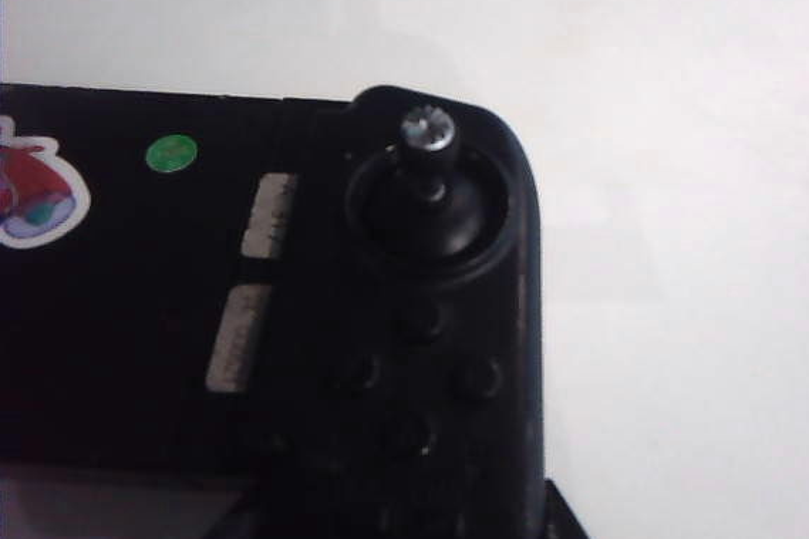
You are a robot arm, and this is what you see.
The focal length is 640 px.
the green light at <171, 154> ↔ the red sticker at <36, 199> distance: 2.6 centimeters
the green light at <171, 154> - width: 1.1 centimeters
